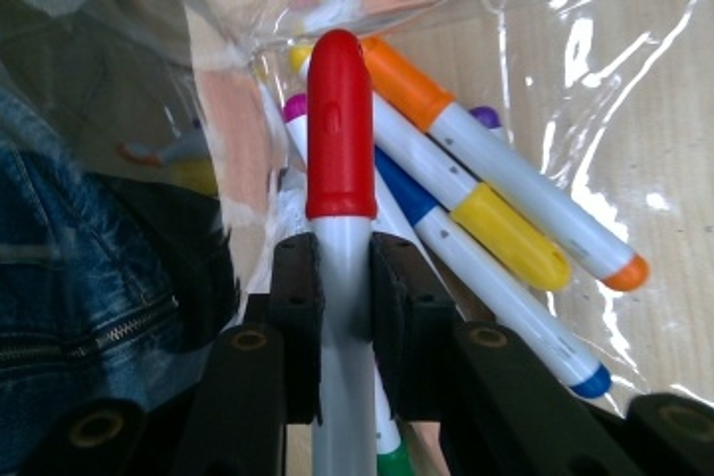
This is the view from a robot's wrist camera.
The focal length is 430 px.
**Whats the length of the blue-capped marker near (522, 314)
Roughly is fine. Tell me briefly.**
around 0.11 meters

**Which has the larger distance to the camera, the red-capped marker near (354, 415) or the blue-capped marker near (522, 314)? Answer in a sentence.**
That would be the blue-capped marker.

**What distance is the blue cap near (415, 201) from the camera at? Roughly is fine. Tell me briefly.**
Around 0.17 meters.

